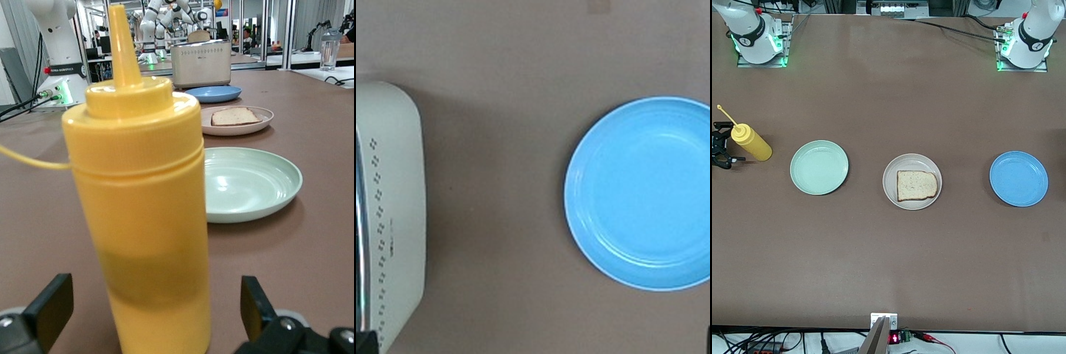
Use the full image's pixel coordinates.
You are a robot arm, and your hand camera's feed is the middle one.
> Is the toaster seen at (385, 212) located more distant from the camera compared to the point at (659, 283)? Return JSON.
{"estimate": false}
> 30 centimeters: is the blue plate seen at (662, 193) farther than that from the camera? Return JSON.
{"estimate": true}
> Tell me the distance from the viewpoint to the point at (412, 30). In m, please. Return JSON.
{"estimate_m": 0.556}
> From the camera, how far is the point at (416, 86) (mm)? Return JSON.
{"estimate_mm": 566}
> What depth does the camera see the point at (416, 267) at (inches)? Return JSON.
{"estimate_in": 21.6}
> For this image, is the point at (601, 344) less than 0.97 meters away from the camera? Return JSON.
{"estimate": true}
